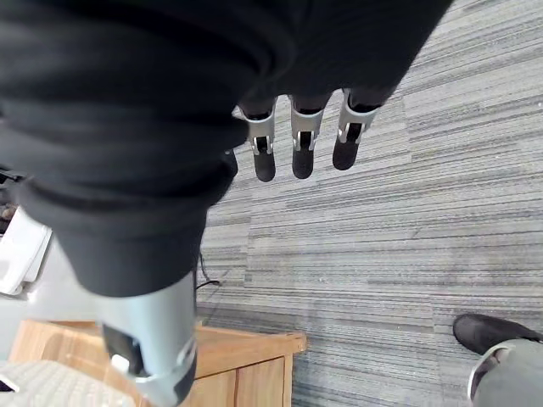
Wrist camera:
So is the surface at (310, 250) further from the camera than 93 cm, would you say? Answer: No.
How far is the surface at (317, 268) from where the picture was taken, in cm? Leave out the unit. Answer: 69.6
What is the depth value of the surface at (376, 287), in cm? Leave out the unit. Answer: 61.8
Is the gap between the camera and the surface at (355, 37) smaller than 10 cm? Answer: Yes.
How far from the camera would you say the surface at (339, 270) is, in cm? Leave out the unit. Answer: 66.7
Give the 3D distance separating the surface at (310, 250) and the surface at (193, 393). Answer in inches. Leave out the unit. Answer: 17.2
